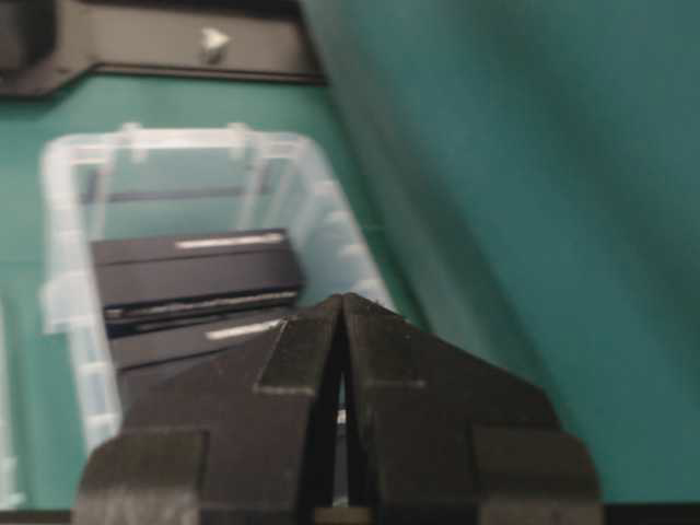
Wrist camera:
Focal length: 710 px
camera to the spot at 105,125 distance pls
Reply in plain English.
It's roughly 703 mm from the lens.
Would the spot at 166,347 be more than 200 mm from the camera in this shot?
yes
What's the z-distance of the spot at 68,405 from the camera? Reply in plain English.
Its depth is about 511 mm.
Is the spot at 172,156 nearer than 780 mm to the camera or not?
yes
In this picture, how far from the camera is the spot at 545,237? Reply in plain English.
595 mm from the camera.
